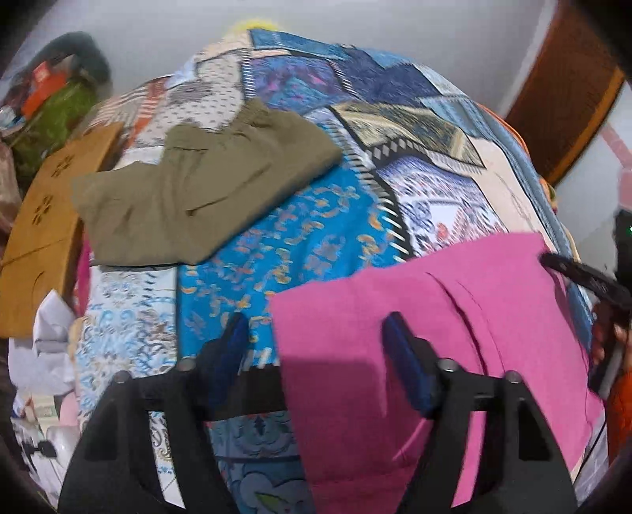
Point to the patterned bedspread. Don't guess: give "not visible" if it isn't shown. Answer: (316, 237)
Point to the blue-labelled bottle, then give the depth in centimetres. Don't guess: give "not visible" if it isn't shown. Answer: not visible
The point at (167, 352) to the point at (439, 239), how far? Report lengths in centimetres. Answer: 25.2
